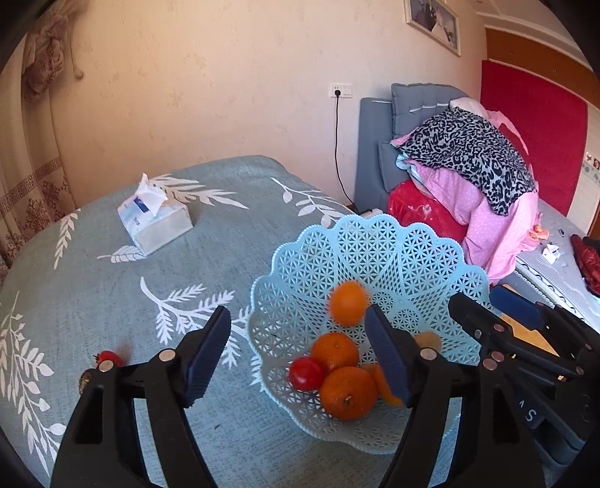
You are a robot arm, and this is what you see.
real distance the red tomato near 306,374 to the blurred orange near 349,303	0.074 m.
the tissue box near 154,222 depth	0.273 m.
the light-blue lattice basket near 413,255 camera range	0.227 m.
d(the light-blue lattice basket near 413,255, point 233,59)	1.132 m.
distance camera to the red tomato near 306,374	0.138 m.
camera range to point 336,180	1.515 m.
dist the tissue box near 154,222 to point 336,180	1.391 m.
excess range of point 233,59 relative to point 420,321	0.582 m.
